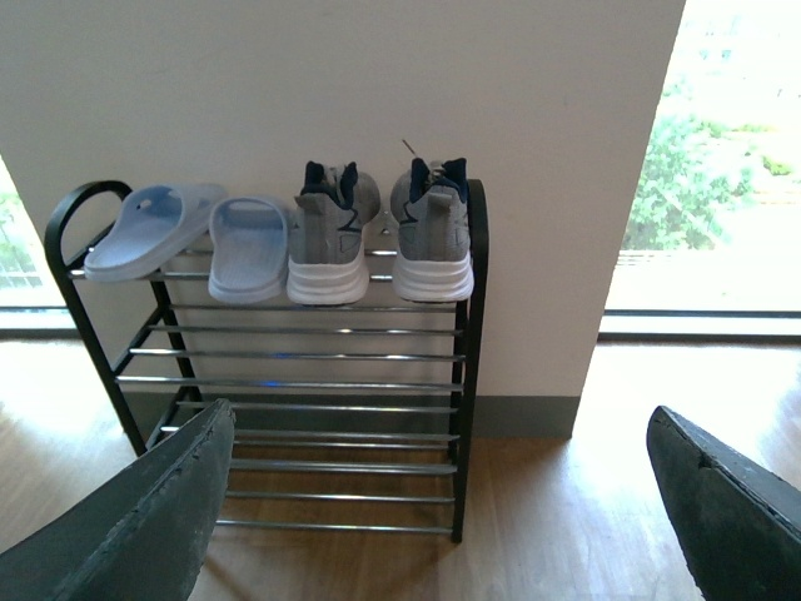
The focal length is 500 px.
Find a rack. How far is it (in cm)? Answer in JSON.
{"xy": [377, 468], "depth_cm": 90.9}
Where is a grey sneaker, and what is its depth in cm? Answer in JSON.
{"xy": [338, 200], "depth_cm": 48.5}
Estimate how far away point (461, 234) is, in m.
0.461
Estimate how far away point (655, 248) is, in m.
1.220
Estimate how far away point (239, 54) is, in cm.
52.7
